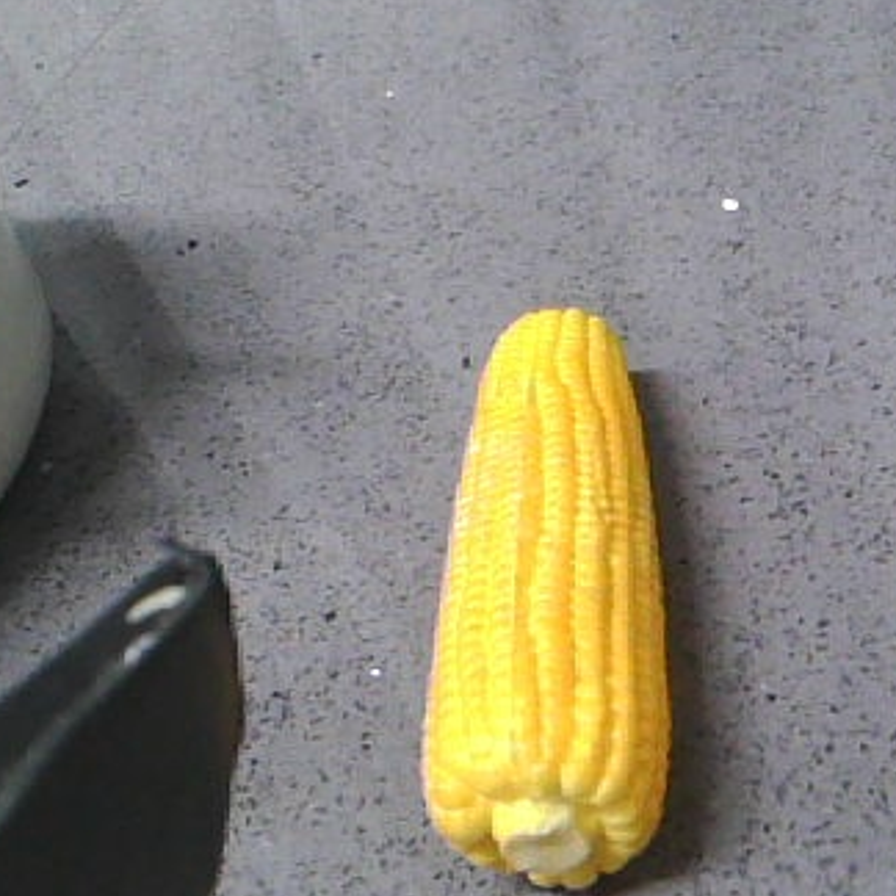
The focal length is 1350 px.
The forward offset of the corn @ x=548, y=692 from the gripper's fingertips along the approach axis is 4.9 inches.
